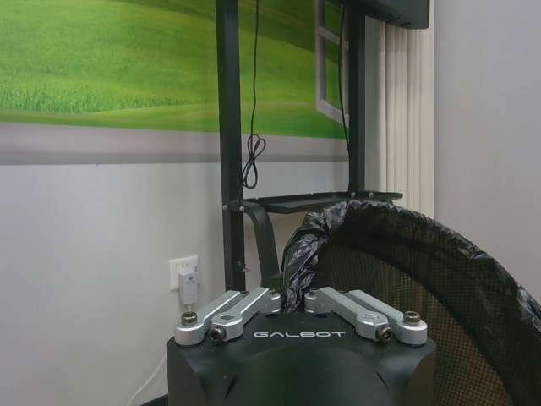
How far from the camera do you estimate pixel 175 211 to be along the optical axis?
2.888 ft

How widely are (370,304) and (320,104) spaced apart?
108.4 centimetres

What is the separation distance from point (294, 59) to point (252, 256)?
2.149 ft

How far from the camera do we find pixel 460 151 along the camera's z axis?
52.53 inches

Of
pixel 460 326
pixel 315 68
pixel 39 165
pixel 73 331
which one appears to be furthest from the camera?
pixel 315 68

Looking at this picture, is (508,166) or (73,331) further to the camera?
(508,166)

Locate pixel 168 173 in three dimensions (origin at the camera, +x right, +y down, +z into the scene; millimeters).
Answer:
(-270, -87, 862)

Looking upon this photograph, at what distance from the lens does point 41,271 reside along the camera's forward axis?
27.96 inches

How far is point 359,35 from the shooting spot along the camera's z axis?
3.600 feet

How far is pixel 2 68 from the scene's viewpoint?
25.48 inches

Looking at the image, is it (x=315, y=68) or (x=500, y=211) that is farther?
(x=500, y=211)

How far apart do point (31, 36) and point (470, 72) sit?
4.622 feet

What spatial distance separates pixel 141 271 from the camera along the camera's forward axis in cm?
83.8

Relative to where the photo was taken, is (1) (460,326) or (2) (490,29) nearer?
(1) (460,326)

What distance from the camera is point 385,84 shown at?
1175 millimetres

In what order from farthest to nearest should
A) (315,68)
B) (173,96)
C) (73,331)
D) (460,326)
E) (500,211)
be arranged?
(500,211)
(315,68)
(173,96)
(73,331)
(460,326)

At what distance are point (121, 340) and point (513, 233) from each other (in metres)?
1.353

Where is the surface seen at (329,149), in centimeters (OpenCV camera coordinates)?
(20.8, -21.3, 121.6)

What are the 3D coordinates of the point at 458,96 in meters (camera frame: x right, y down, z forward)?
(0.744, -0.442, 1.316)

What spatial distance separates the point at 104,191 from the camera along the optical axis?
0.772 metres

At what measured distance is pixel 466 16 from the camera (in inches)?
49.93

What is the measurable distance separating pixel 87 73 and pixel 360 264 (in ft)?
2.451

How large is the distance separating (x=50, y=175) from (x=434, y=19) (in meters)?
1.485
